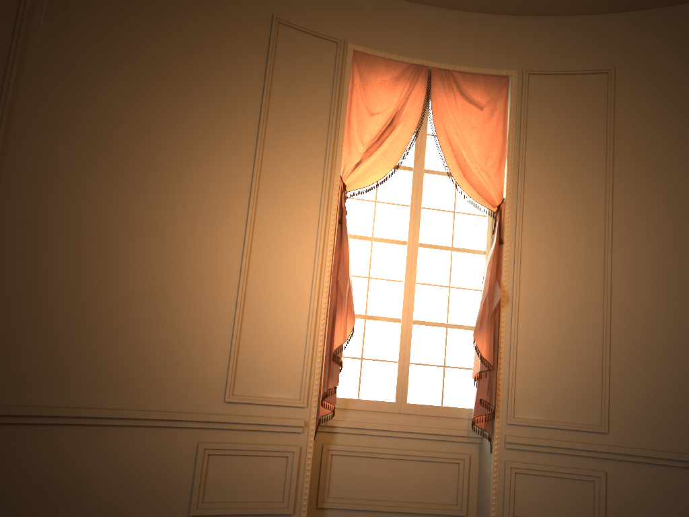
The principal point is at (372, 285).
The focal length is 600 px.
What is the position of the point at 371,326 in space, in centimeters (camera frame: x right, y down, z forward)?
(0, 31, 461)

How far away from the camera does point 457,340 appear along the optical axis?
15.4 ft

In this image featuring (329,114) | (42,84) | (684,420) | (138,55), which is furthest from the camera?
(329,114)

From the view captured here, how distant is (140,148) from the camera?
3735 mm

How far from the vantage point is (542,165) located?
468cm

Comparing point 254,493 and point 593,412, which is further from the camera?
point 593,412

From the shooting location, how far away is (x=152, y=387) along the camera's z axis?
12.1 feet

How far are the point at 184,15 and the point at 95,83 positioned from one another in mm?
844

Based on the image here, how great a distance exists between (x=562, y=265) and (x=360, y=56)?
2.26 meters

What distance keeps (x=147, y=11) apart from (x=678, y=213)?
3903 millimetres

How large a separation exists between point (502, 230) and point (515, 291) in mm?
496

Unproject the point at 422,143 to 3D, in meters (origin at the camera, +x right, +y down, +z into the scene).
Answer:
(0.42, -1.17, 4.89)

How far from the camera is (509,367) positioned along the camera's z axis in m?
4.43

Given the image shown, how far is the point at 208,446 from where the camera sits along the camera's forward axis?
3.82 metres

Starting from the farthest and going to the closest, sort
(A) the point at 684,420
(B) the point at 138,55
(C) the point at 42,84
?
(A) the point at 684,420
(B) the point at 138,55
(C) the point at 42,84

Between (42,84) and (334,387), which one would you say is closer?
(42,84)

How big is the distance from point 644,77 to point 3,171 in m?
4.42

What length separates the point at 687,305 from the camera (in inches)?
165

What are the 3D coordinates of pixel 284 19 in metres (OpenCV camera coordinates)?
(-0.65, -1.98, 4.43)

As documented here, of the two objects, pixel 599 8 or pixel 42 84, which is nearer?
pixel 42 84

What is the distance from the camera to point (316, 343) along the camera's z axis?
13.9ft

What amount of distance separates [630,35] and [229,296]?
370cm

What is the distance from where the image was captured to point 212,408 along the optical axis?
153 inches
